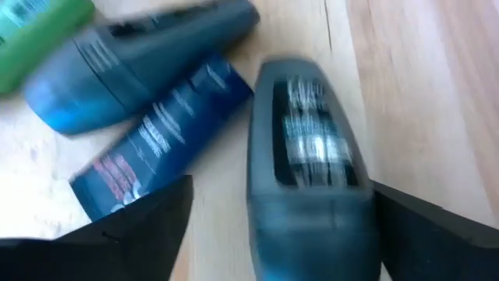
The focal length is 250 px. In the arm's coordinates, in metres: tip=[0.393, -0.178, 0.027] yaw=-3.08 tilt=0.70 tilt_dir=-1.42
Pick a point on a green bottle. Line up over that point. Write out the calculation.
Green bottle: pixel (39, 22)
Where the gripper would land: (274, 186)
Gap right in the picture ≈ -0.129 m
Gap up in the picture ≈ 0.091 m
Picture right, in the arm's axes = (cos(yaw), sin(yaw)) = (cos(-3.08), sin(-3.08)) = (-0.998, -0.062)
Picture up, in the arm's axes = (-sin(yaw), cos(yaw)) = (0.062, -0.998)
Move = gap right × picture right + gap up × picture up = -0.129 × (-0.998, -0.062) + 0.091 × (0.062, -0.998) = (0.134, -0.083) m
New position = tip + move = (0.393, -0.178) + (0.134, -0.083) = (0.527, -0.261) m
Length of the move = √(0.134² + (-0.083)²) = 0.158 m
Lined up to begin with (within 0.02 m)? 0.158 ≥ 0.02, so no
